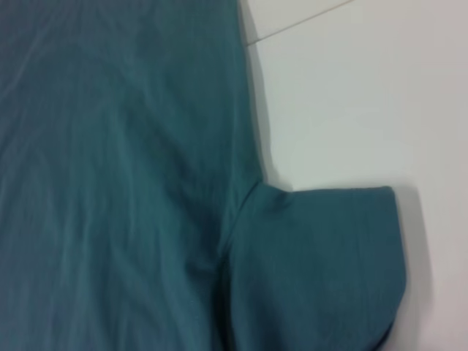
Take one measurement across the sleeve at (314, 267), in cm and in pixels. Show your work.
Actual size ≈ 9.3 cm
Endpoints: (229, 267), (404, 267)
Size in pixels = 404 - 229 = 175 px
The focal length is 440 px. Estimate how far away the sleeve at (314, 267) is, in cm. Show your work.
Depth = focal length * actual size / size in pixels = 440 * 9.3 / 175 = 23.4 cm
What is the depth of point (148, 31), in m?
0.387
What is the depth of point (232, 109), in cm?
30.4
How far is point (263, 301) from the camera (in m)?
0.234
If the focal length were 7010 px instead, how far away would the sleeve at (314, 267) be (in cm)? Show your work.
Depth = focal length * actual size / size in pixels = 7010 * 9.3 / 175 = 372.5 cm
